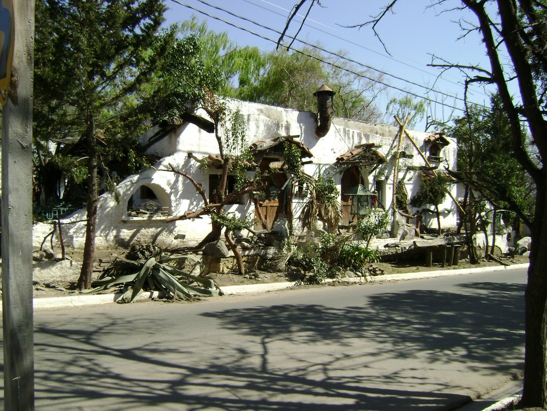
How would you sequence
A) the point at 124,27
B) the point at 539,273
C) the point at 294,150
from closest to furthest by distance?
the point at 539,273, the point at 124,27, the point at 294,150

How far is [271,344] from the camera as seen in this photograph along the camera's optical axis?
23.1 feet

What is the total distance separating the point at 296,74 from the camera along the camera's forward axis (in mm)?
31828

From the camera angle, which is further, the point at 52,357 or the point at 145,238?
the point at 145,238

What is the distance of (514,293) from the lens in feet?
40.8

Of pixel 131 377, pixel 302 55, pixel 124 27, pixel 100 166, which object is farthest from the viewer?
pixel 302 55

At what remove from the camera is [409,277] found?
15.5 metres

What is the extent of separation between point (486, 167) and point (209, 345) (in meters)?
13.8

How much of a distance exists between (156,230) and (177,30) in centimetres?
592

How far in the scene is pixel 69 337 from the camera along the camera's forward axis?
6977 millimetres

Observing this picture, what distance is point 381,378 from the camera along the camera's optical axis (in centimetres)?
583

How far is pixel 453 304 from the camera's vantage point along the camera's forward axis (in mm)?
10695

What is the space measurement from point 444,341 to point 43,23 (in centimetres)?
906

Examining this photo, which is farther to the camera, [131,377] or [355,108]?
[355,108]

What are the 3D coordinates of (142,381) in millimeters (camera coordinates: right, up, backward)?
(-1401, -1881, -5293)

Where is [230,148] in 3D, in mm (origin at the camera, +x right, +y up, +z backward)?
(-1322, 1749, -15227)

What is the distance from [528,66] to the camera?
4.70m

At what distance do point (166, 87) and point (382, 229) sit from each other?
28.1 ft

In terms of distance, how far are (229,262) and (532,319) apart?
32.1ft

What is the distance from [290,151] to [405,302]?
5940mm

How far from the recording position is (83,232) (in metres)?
13.1

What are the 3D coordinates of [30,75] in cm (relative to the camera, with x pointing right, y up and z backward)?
(-144, 77, -293)
